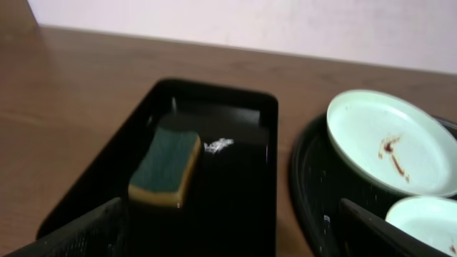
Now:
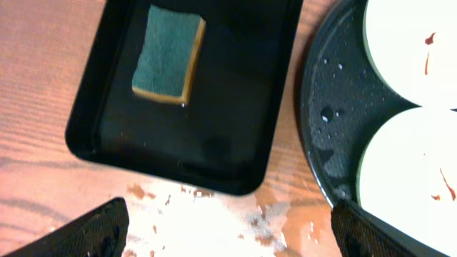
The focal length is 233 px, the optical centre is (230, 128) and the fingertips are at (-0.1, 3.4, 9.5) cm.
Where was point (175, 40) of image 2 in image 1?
[175, 150]
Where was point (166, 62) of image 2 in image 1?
[166, 166]
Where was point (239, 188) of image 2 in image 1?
out of view
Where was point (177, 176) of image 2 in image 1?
out of view
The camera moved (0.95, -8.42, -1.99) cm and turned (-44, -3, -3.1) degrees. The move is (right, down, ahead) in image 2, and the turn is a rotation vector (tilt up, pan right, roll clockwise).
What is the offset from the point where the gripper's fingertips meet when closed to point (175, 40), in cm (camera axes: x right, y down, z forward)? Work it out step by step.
Same point in image 1: (175, 150)
Lens distortion: small
With the camera's turn undone = (175, 150) rotated by (44, 3, 3.1) degrees = (180, -61)
Parallax in y = -61 - 40 = -101 px
Pixels from centre = -61 - 128 = -189 px
Depth = (focal length · move down - pixels from centre · move ahead) / parallax = (233 · (-8.42) - (-189) · (-1.99)) / (-101) = (-1961.86 - 376.11) / (-101) = -2337.97 / (-101) = 23.1 cm
Right of the camera = (x - centre x) · depth / focal length = (175 - 230) · 23.1 / 233 = -5.5 cm
Down from the camera = (y - centre y) · depth / focal length = (40 - 128) · 23.1 / 233 = -8.7 cm
From the fingertips = (right, down, depth) - fingertips = (-5.5, -8.7, 23.1) - (-0.1, 3.4, 9.5) = (-5.4, -12.1, 13.6) cm
Between the fingers? no
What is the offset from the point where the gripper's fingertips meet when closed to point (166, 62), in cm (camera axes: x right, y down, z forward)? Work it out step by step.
Same point in image 1: (166, 166)
Lens distortion: small
With the camera's turn undone = (166, 166) rotated by (44, 3, 3.1) degrees = (171, -37)
Parallax in y = -37 - 62 = -99 px
Pixels from centre = -37 - 128 = -165 px
Depth = (focal length · move down - pixels from centre · move ahead) / parallax = (233 · (-8.42) - (-165) · (-1.99)) / (-99) = (-1961.86 - 328.35) / (-99) = -2290.21 / (-99) = 23.1 cm
Right of the camera = (x - centre x) · depth / focal length = (166 - 230) · 23.1 / 233 = -6.3 cm
Down from the camera = (y - centre y) · depth / focal length = (62 - 128) · 23.1 / 233 = -6.5 cm
From the fingertips = (right, down, depth) - fingertips = (-6.3, -6.5, 23.1) - (-0.1, 3.4, 9.5) = (-6.2, -9.9, 13.6) cm
Between the fingers? no
